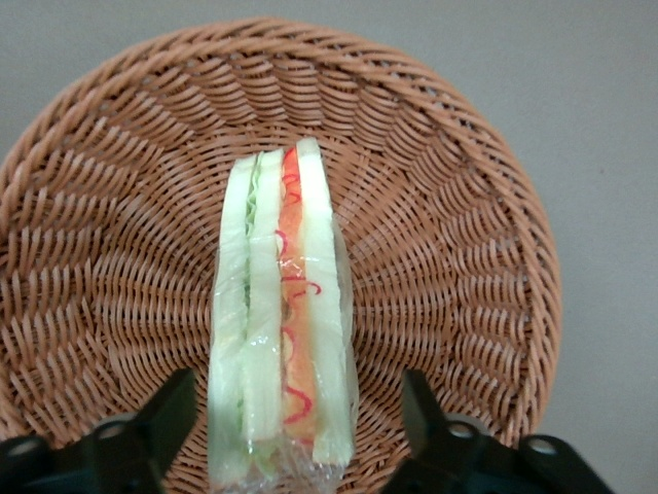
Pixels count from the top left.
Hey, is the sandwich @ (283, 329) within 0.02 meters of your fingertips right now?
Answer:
no
